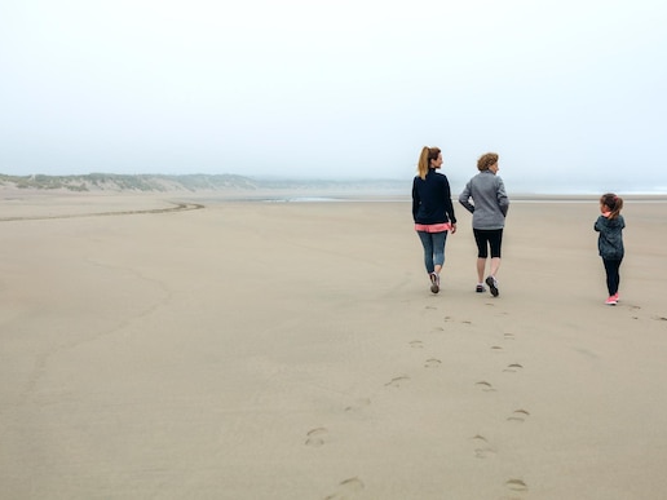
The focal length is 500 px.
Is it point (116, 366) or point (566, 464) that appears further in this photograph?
point (116, 366)

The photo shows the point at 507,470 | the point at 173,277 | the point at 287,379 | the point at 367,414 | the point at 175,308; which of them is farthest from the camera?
the point at 173,277

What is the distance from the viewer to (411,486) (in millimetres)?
2220

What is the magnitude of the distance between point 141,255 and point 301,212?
14.6m

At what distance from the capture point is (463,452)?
2.46 m

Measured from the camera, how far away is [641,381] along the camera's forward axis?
329 centimetres

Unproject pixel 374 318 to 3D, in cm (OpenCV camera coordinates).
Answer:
(41, 69, 504)

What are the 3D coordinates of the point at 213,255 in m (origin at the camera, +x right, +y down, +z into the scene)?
(-2.25, 0.10, 9.60)

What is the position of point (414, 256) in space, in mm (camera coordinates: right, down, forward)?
(1605, 129, 9857)

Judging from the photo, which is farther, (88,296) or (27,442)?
(88,296)

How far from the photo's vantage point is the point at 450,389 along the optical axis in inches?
127

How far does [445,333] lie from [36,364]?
3.25 metres

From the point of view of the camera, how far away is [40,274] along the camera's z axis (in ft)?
24.3

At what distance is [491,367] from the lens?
360 centimetres

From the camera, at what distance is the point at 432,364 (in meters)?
3.69

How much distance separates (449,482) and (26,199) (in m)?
40.7

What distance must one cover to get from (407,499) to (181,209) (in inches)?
947

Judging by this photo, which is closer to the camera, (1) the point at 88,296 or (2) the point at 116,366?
(2) the point at 116,366

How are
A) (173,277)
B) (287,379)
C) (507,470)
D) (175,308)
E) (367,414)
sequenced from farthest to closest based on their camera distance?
(173,277)
(175,308)
(287,379)
(367,414)
(507,470)

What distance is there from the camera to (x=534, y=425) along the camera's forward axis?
271 cm

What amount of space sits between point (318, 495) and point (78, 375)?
7.33 ft

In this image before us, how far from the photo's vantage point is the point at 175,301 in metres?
5.80

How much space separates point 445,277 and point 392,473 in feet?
18.4
